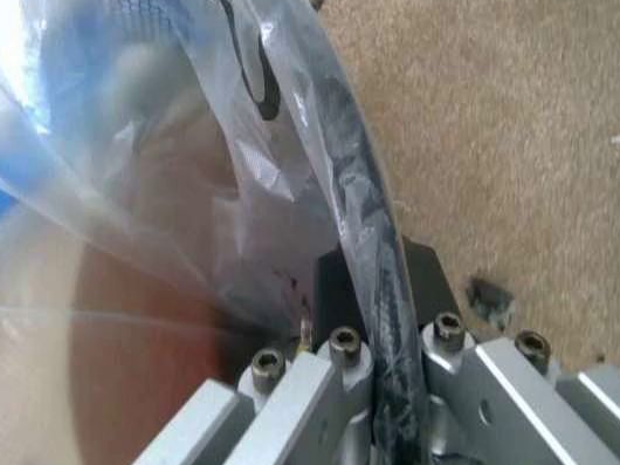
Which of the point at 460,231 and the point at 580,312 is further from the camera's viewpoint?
the point at 460,231

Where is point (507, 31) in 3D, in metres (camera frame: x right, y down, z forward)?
(0.177, -0.136, 0.335)

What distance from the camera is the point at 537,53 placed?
321 mm

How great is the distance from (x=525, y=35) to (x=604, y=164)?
0.347 feet

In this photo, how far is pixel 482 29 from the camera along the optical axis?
0.347 meters

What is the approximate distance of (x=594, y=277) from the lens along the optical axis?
0.933ft

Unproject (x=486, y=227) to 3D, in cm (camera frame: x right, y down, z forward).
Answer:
(15.6, -0.3, 33.0)

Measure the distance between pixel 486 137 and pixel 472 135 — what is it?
12mm

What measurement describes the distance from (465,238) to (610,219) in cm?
10.8

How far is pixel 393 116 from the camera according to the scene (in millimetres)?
386

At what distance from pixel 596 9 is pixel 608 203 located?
0.120m

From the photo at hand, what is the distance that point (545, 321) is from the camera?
299mm

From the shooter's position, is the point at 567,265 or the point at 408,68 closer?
the point at 567,265

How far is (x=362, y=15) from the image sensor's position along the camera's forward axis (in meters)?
0.414

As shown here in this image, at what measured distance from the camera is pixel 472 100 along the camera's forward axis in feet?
1.137

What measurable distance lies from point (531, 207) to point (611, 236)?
57mm

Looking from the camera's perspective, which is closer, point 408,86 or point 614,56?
point 614,56

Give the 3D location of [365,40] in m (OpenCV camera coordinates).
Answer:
(0.060, -0.155, 0.410)

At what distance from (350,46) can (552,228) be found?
245mm

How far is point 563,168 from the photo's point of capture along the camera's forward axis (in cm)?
30.3

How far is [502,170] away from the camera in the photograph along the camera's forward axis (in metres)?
0.328
